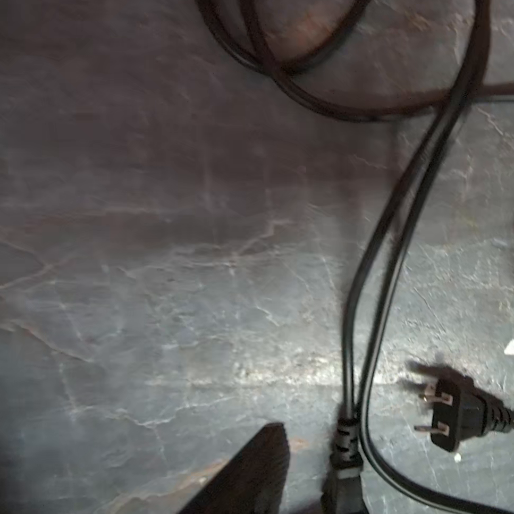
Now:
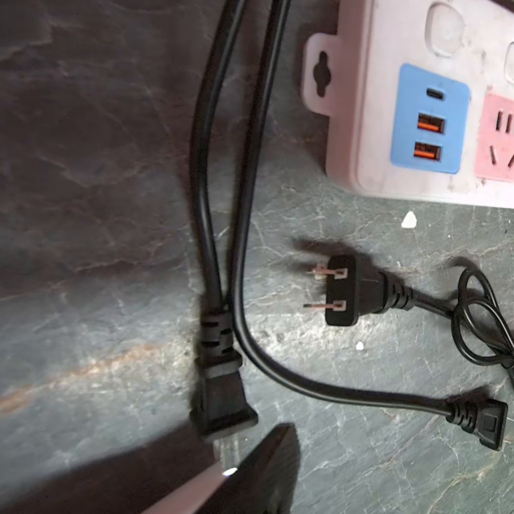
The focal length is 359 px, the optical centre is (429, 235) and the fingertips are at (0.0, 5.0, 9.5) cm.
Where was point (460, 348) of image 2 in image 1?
out of view
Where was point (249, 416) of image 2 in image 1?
out of view
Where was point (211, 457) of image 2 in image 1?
out of view
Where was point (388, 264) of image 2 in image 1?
[489, 386]
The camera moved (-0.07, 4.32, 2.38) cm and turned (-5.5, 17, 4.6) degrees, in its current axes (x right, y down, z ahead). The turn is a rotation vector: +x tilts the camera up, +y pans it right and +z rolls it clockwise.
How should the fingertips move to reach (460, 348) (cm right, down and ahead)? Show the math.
Match in image 1: out of view, so can't triangulate
Depth ~ 19.5 cm
Right of the camera ~ 1.7 cm
Down from the camera ~ 5.8 cm
From the fingertips = (right, down, depth) - fingertips = (1.7, 5.8, 19.5) - (0.0, 5.0, 9.5) = (1.7, 0.8, 10.0) cm
Between the fingers? no
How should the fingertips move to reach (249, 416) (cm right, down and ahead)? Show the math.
Match in image 1: out of view, so can't triangulate
Depth ~ 12.9 cm
Right of the camera ~ -6.5 cm
Down from the camera ~ 6.1 cm
From the fingertips = (right, down, depth) - fingertips = (-6.5, 6.1, 12.9) - (0.0, 5.0, 9.5) = (-6.5, 1.1, 3.4) cm
Between the fingers? no
